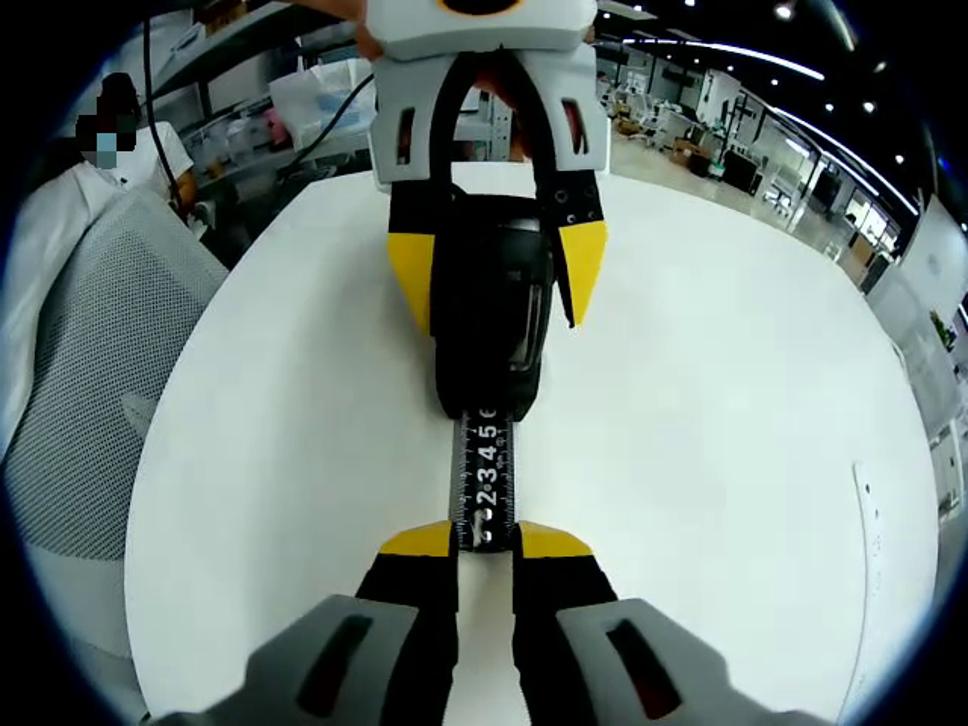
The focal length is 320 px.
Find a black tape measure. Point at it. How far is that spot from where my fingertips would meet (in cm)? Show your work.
Where the fingertips would meet: pixel (499, 519), depth: about 12.5 cm
Black tape measure: pixel (486, 431), depth: about 13.3 cm
Forward = object depth - fingertip depth = 13.3 - 12.5 = 0.8 cm
Right of the fingertips: about -0.6 cm
Down from the fingertips: about -3.7 cm
Total distance = sqrt(forward^2 + right^2 + down^2) = sqrt(0.8^2 + (-0.6)^2 + (-3.7)^2) = 3.8 cm
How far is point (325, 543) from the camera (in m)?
0.117
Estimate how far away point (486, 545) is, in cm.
11.0
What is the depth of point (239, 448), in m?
0.138
